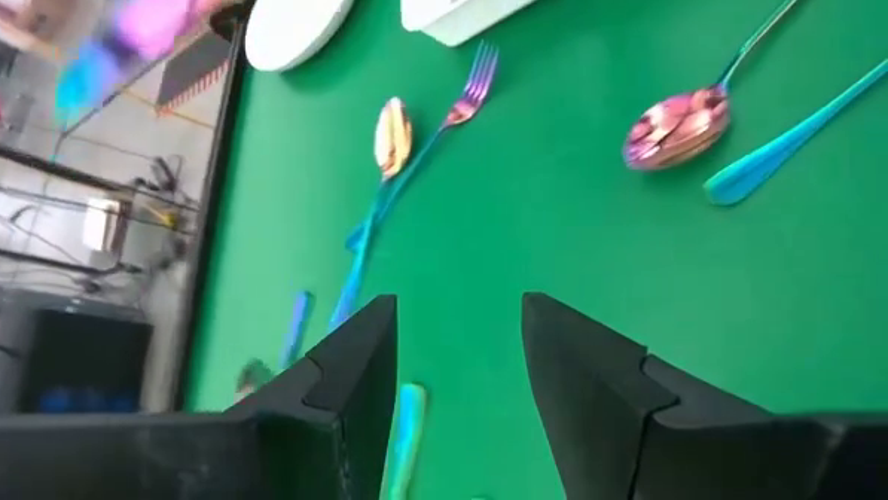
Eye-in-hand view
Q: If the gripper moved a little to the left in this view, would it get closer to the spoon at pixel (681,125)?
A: no
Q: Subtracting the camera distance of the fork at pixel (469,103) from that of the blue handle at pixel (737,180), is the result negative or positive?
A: negative
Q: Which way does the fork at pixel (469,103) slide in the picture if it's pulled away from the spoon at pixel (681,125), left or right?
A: left
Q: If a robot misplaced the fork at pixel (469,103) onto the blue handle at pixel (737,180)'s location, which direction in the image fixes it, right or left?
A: left
